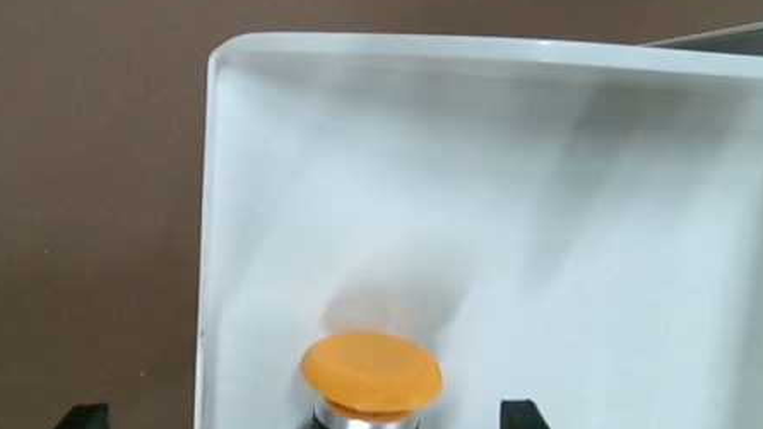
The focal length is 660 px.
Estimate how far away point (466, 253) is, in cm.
19.9
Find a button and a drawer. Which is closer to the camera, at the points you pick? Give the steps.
Button: at (370, 376), depth: about 17.5 cm
Drawer: at (601, 190), depth: about 20.2 cm
Comparison: 17.5 < 20.2
Answer: button
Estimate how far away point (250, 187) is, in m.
0.18
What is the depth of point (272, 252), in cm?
19.0
